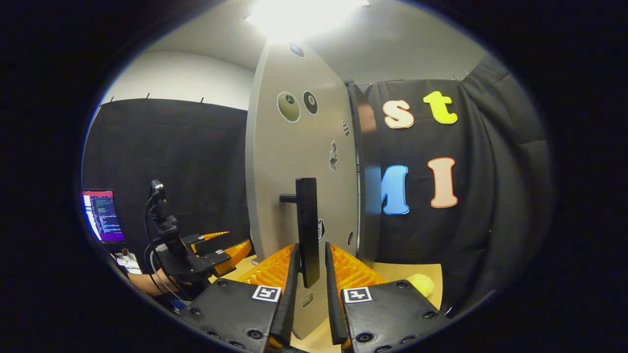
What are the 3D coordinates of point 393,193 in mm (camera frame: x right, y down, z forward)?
(434, 85, 798)

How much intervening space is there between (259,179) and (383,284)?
5.11 inches

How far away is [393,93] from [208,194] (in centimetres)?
131.4

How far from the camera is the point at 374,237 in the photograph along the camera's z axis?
56.0 centimetres

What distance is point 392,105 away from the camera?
0.843 meters

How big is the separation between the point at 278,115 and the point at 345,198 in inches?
9.65

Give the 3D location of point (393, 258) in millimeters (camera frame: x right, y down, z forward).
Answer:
(475, 537, 766)

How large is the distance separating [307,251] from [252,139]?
13.1 cm

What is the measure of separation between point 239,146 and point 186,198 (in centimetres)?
42.9

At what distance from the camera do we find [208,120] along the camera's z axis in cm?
60.3

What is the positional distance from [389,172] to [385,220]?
1.029 ft

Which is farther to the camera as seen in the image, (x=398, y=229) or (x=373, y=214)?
(x=398, y=229)

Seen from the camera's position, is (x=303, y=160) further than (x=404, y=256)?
No

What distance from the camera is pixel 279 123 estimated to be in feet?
0.521

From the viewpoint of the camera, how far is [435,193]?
672mm

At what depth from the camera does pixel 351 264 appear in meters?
0.096

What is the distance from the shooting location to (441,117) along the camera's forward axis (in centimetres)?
66.2

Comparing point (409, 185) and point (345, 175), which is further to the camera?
point (409, 185)

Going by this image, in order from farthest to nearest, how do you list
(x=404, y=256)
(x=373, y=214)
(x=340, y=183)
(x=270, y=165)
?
(x=404, y=256) > (x=373, y=214) > (x=340, y=183) > (x=270, y=165)

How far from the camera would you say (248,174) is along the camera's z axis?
0.431ft

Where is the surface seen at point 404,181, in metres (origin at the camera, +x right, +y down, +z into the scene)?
(0.490, 0.005, 0.773)

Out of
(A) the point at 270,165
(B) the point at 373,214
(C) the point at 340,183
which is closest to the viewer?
(A) the point at 270,165

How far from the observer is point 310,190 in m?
0.143
